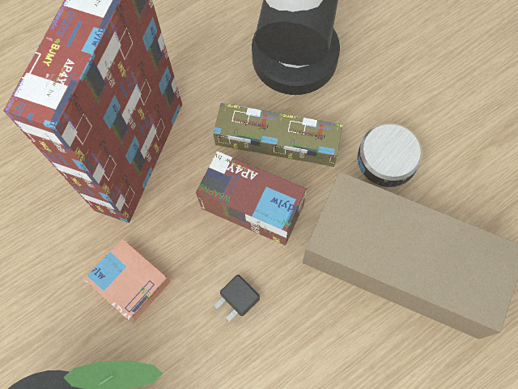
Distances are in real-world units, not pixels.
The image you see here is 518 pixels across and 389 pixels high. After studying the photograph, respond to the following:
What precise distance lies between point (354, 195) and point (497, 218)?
0.219m

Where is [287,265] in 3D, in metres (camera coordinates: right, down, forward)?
(0.038, 0.094, 0.802)

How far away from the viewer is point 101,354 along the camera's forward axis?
2.519ft

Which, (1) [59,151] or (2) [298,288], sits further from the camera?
(2) [298,288]

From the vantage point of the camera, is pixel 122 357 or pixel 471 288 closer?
pixel 471 288

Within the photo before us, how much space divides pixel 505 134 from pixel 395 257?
0.283 metres

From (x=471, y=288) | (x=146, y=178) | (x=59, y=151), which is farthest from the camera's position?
(x=146, y=178)

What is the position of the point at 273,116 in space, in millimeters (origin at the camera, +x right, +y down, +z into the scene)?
(21, -108, 829)

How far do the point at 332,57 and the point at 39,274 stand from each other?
50.5 centimetres

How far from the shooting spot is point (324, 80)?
869mm

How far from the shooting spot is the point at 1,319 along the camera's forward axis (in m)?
0.784

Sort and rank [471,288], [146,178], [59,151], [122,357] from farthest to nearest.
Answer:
[146,178]
[122,357]
[471,288]
[59,151]

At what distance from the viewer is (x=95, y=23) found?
1.877 ft

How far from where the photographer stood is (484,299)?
0.704 m

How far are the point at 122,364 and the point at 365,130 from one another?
50.9cm

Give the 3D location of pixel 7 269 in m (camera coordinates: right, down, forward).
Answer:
(-0.337, 0.100, 0.806)

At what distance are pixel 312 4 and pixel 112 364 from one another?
1.582 feet

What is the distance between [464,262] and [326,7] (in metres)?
0.357

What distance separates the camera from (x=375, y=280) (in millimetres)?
723

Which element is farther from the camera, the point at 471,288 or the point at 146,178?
the point at 146,178

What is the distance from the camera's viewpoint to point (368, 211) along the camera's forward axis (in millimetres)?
742

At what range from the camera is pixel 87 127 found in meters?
0.601

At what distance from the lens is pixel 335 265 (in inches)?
29.03
